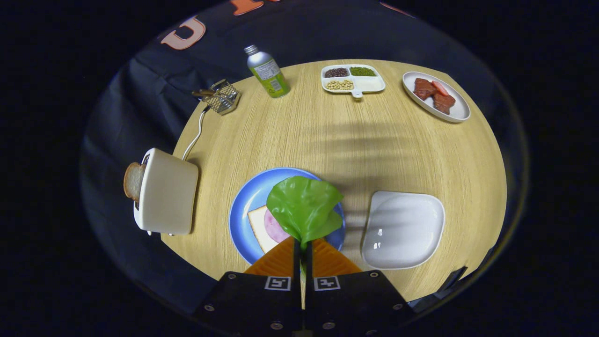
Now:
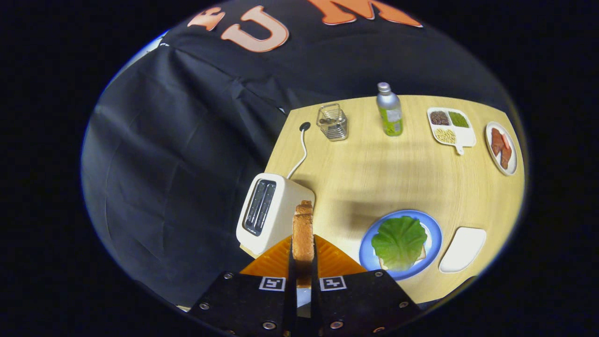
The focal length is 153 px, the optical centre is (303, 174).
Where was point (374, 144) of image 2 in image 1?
[257, 108]
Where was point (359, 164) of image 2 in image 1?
[238, 130]
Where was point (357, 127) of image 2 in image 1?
[247, 98]
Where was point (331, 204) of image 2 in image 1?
[211, 176]
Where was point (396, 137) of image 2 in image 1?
[281, 97]
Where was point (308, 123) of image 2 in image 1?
[209, 105]
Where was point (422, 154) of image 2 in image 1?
[307, 106]
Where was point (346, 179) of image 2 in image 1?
[225, 147]
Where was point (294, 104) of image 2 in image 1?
hidden
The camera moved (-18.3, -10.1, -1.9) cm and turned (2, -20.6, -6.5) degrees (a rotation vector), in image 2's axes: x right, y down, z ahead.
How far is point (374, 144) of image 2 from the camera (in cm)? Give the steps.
Match in image 1: (257, 108)
Lens distortion: too large to triangulate
Depth by eye ~ 43.2 cm
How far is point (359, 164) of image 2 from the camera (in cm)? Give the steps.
Match in image 1: (238, 130)
Lens distortion: too large to triangulate
Depth by eye ~ 43.9 cm
